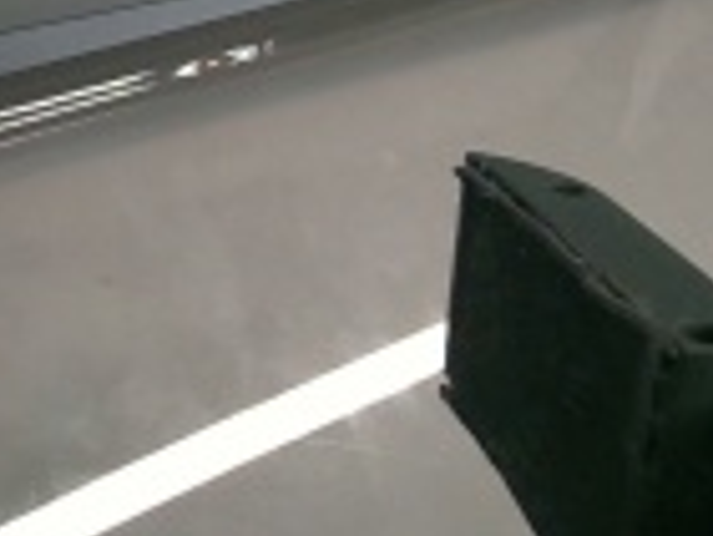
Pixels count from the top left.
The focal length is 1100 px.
The point at (12, 381) is it farther from camera than the point at (17, 98)? Write 1 for yes and 0 for no.
0
The point at (563, 194) is it farther from camera than the point at (214, 493)? Write 1 for yes and 0 for no.
0
Between the point at (214, 493) and the point at (128, 331), how far is it?
around 2.4 centimeters
Not the pixel distance, the real one: how far is the point at (37, 467) from the point at (214, 396)?
around 2.5 centimeters
20 centimeters: is the point at (128, 331) farther than that from the camera? Write 1 for yes and 0 for no.
0
Are the camera and the point at (214, 396) separated by more than 6.7 centimeters? Write 1 for yes and 0 for no.
1
What's the camera depth reading for the point at (37, 467)?
around 13.0 centimeters
